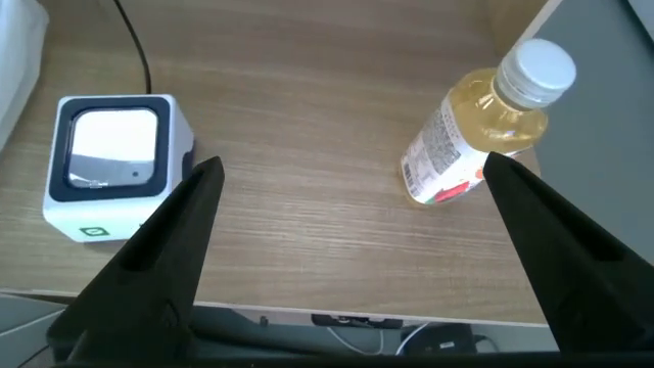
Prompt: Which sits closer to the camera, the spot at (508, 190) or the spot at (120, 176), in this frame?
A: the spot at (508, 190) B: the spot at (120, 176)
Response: A

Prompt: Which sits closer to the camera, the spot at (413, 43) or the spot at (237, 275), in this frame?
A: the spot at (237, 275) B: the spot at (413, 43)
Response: A

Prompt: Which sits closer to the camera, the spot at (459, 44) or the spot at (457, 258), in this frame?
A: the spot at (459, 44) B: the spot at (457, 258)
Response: B

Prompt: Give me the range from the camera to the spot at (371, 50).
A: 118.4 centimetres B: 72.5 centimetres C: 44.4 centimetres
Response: C

